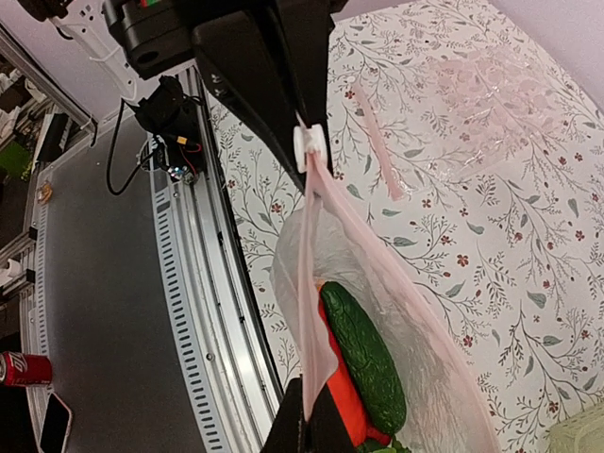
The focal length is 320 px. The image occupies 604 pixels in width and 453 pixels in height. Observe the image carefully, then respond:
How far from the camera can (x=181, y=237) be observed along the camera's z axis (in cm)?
48.9

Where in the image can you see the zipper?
(304,274)

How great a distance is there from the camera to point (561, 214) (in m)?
0.368

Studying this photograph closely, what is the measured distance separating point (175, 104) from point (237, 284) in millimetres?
301

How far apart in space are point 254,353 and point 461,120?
46.9 centimetres

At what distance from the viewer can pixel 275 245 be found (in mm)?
449

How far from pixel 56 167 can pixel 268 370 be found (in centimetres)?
74.6

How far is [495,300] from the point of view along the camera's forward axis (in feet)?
1.162

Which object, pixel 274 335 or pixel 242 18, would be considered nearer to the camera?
pixel 242 18

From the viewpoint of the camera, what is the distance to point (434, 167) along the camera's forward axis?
440 mm

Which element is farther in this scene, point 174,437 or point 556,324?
point 174,437

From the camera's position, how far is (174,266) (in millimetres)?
472

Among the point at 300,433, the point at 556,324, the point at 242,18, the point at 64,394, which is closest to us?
the point at 300,433

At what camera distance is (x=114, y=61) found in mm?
346

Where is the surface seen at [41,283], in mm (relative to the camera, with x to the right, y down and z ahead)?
(-571, 128, 535)

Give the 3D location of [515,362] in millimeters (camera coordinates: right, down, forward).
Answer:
(267, 174, 319)

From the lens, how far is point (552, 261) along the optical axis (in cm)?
35.0

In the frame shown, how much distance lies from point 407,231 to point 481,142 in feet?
0.647
